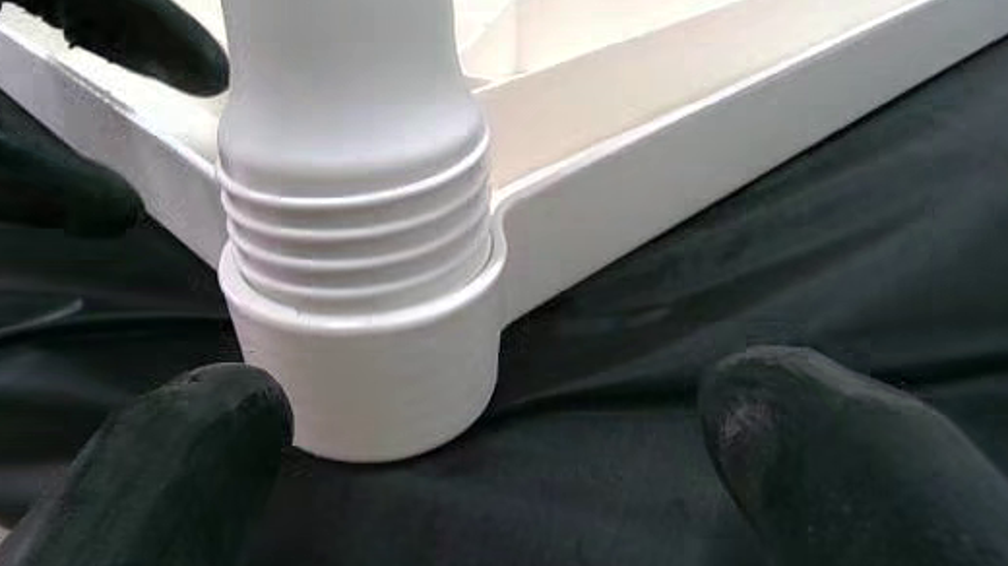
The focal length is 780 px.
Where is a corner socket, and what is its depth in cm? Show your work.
Position in the image: (357, 344)
Endpoints: (220, 163), (489, 150)
Span in the image = sqrt((489 - 220)**2 + (163 - 150)**2) = 269 px
Physical span ~ 4.7 cm
Depth = focal length * physical span / span in the image = 780 * 4.7 / 269 = 13.6 cm
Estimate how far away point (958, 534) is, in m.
0.062
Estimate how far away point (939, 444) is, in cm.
7.0
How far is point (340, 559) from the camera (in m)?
0.149
